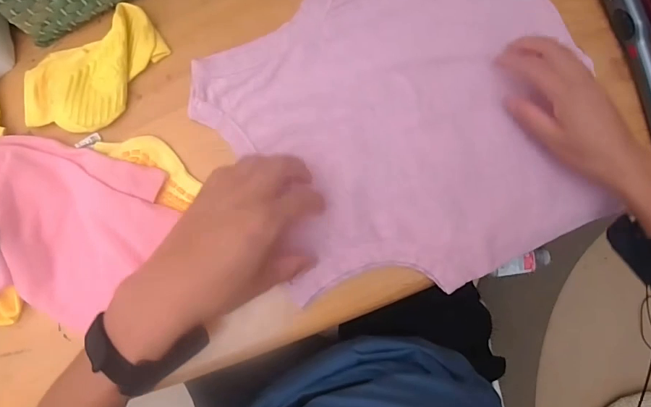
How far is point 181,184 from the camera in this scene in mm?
381

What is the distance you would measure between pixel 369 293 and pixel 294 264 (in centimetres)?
8.2

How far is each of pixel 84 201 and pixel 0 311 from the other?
0.151 m

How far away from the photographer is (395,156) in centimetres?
38.7

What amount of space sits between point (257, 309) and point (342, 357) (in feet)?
0.517

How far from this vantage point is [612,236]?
0.363m

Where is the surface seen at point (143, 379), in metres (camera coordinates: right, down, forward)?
(-0.130, 0.126, 0.286)

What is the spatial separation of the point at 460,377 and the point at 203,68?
16.29 inches

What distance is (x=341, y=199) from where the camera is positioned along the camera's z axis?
38.2cm

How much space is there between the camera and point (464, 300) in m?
0.621

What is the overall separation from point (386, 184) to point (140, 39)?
0.267m

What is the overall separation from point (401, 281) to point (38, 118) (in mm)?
387

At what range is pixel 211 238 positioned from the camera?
0.286 metres

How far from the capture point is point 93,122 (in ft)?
1.234

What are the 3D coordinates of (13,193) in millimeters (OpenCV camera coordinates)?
(-290, -20, 347)

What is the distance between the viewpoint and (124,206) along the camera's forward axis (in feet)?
1.189

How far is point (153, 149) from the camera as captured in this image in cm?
38.0

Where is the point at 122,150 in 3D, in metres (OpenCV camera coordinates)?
(-0.182, -0.053, 0.376)
